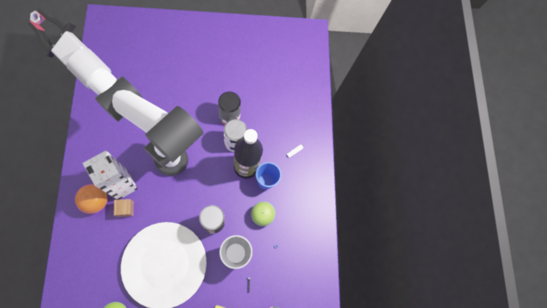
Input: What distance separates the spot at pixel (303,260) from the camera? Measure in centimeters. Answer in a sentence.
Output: The camera is 115.1 cm from the spot at pixel (303,260).
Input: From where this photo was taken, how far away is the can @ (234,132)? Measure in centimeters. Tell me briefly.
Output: Around 110.8 cm.
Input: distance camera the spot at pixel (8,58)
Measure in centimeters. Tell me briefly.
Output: 192.0 cm or so.
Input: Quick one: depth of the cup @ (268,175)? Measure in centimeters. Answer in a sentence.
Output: The depth is 120.6 cm.
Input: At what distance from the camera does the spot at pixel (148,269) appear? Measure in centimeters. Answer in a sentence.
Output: It's roughly 109.6 cm from the lens.
